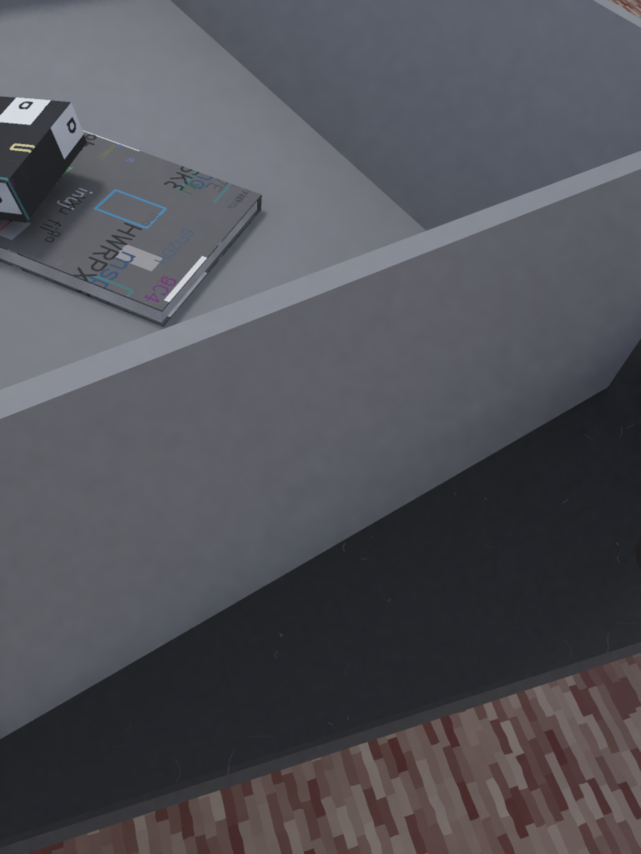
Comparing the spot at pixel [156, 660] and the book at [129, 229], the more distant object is the book at [129, 229].
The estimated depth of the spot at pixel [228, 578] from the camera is 11 inches.
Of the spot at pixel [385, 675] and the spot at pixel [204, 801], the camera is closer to the spot at pixel [385, 675].
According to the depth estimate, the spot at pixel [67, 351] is 15 inches from the camera.
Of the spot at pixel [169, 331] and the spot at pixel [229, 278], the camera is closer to the spot at pixel [169, 331].
